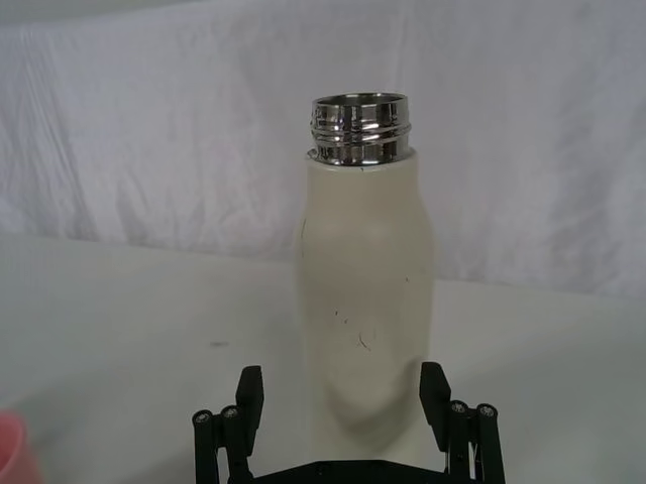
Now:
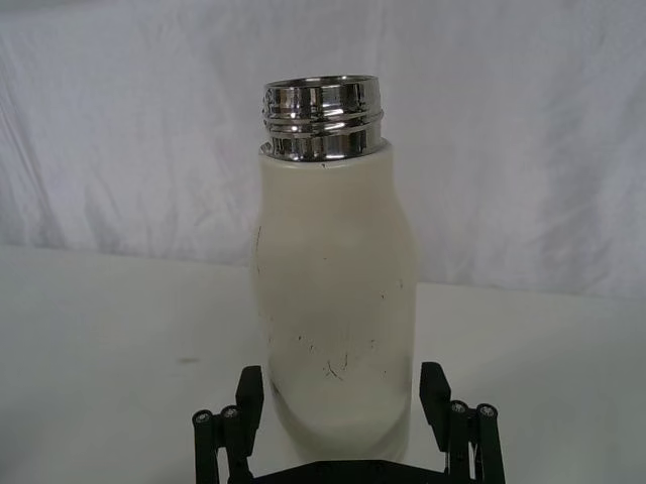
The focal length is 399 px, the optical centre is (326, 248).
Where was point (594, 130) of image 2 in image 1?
[603, 138]
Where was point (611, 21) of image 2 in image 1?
[621, 36]
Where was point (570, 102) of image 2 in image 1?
[581, 111]
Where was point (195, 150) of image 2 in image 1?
[223, 150]
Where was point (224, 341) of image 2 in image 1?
[252, 327]
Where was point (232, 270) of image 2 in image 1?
[257, 264]
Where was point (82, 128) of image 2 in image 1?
[117, 128]
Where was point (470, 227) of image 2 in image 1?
[483, 227]
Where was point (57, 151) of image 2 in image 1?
[93, 149]
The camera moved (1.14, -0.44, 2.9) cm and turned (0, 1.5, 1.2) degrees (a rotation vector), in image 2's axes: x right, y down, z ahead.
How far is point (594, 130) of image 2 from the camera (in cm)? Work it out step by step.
In image 1: (603, 138)
Lens distortion: small
With the camera's turn undone = (603, 138) rotated by (0, -1.5, -1.2) degrees = (585, 134)
Parallax in x = 585 − 594 = -9 px, too small to triangulate
Estimated depth ≈ 38.7 cm
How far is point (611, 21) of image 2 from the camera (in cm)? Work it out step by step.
In image 1: (621, 36)
Lens distortion: small
With the camera's turn undone = (621, 36) rotated by (0, -1.5, -1.2) degrees = (601, 34)
Parallax in y = 34 − 21 = 13 px
Pixels from centre = 34 − 248 = -214 px
Depth = (focal length × move down − pixels from centre × move ahead) / parallax = (399 × (-0.44) − (-214) × 2.9) / 13 = (-175.56 − (-620.6)) / 13 = 445.04 / 13 = 34.2 cm
